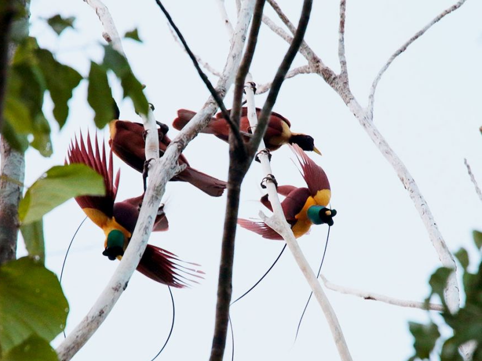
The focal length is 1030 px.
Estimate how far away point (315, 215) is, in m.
3.23
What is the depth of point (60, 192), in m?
1.48
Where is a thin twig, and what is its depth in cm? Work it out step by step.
Location: (381, 296)
Edge pixels: (322, 281), (443, 310)
Size in the image = sqrt((443 - 322)**2 + (310 - 281)**2) = 124 px
Real size ~ 30.1 cm
Depth = focal length * real size / size in the image = 1030 * 30.1 / 124 = 250.0 cm
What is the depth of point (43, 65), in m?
1.43
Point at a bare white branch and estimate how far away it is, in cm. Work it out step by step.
Location: (414, 197)
Edge pixels: (349, 92), (457, 308)
Size in the image = sqrt((457 - 349)**2 + (308 - 92)**2) = 241 px
Real size ~ 60.0 cm
Depth = focal length * real size / size in the image = 1030 * 60.0 / 241 = 256.4 cm
